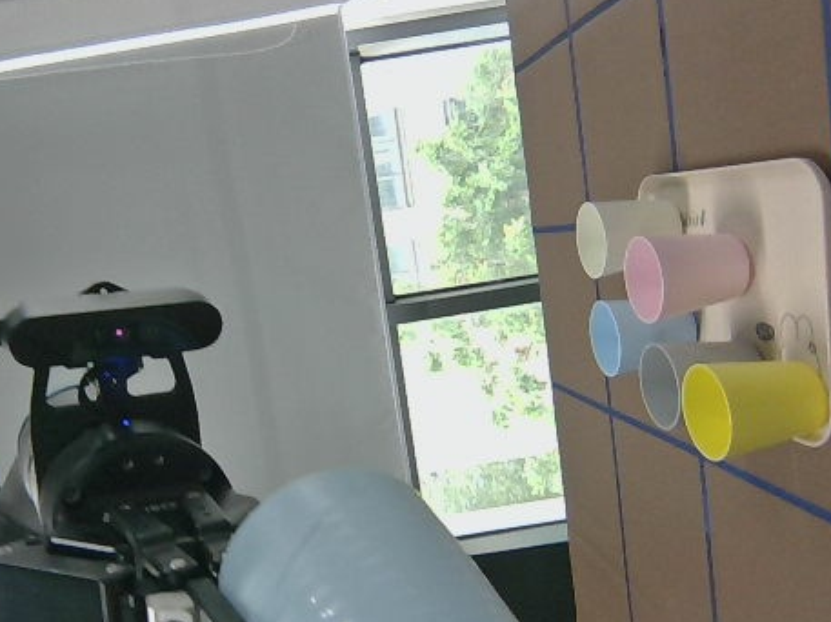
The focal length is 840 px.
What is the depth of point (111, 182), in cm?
225.3
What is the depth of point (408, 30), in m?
2.35
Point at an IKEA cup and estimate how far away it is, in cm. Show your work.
Location: (680, 275)
Edges: (686, 235), (689, 311)
Size in pixels = sqrt((689 - 686)**2 + (311 - 235)**2) = 76 px
Real size ~ 6.5 cm
Depth = focal length * real size / size in pixels = 840 * 6.5 / 76 = 71.8 cm
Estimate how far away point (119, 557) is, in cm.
26.8
